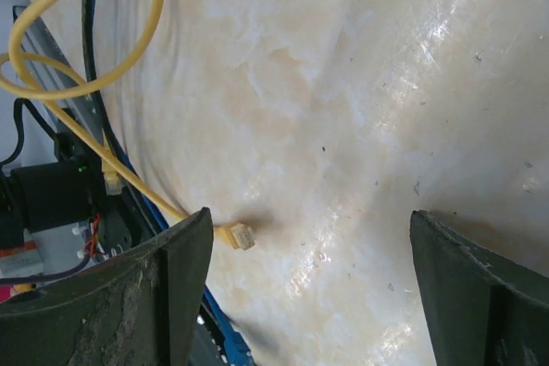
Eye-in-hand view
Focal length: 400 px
How far should the end effector advance along its axis to be level with the yellow plug near (233, 233) (mm)?
Answer:
38
By how much, and which way, is the yellow plug near (233, 233) off to the side of the gripper (mm)? Positive means right.
Answer:
-47
